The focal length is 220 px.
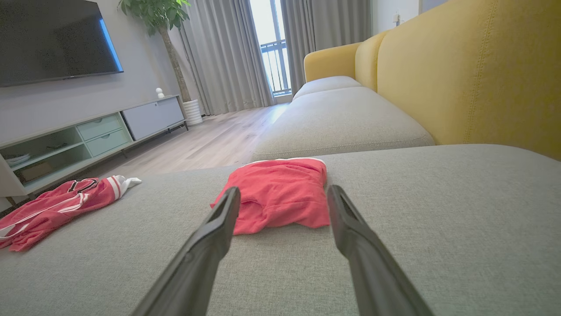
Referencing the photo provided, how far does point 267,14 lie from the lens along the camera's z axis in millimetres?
3366

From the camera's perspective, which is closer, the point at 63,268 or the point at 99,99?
the point at 63,268

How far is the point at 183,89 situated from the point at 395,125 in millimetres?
3436

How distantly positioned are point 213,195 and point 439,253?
0.327 m

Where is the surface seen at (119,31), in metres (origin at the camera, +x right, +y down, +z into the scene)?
(-1.966, -1.757, 2.542)

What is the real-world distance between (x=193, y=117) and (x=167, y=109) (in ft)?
2.054

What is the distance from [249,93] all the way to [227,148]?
7.206 feet

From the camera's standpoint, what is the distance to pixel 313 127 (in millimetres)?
734

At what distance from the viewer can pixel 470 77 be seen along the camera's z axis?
0.474 meters

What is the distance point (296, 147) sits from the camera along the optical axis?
664mm

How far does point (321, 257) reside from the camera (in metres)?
0.224

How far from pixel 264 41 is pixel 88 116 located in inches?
107.42

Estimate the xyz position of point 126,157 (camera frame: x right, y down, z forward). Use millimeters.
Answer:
(-1704, -196, 2355)

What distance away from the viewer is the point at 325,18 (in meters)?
3.114

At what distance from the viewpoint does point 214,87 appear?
12.701 feet

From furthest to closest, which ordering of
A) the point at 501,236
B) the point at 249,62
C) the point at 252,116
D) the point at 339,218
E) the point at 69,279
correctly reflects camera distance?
the point at 249,62 → the point at 252,116 → the point at 69,279 → the point at 501,236 → the point at 339,218

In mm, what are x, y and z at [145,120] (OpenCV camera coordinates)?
(-1518, -619, 2405)

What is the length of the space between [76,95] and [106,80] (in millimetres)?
397

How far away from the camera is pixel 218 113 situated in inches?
160.26

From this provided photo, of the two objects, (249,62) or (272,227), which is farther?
(249,62)

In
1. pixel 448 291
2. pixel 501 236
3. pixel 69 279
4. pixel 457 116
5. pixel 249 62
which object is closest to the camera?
pixel 448 291

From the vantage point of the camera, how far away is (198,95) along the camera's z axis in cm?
397.7

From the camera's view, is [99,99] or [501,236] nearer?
[501,236]
